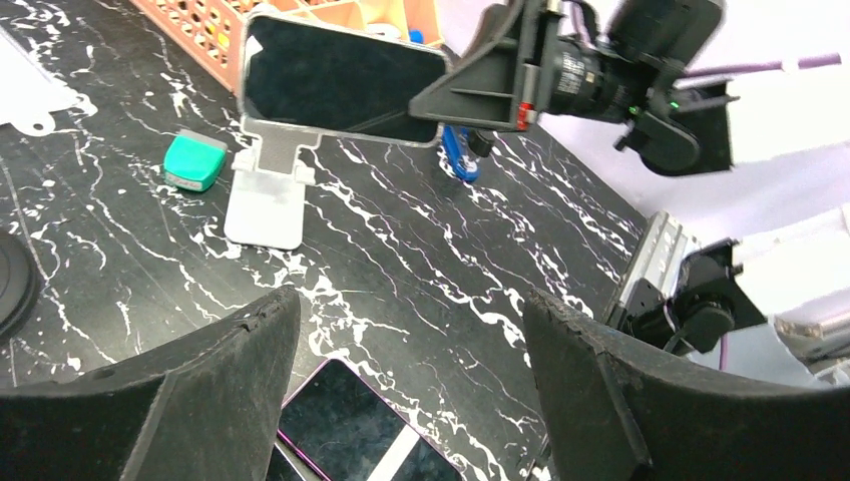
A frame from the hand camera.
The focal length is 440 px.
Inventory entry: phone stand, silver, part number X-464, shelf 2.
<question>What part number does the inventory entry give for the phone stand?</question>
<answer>The part number is X-464.</answer>
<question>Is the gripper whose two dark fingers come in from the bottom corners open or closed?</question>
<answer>The gripper is open.</answer>
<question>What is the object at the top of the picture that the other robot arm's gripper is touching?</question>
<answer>It is a smartphone with a dark screen.</answer>
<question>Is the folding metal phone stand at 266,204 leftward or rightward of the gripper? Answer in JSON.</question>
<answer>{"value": "left"}</answer>
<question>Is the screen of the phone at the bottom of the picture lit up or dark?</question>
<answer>The screen is dark.</answer>
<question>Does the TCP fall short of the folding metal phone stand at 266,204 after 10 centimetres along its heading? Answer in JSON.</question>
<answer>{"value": true}</answer>
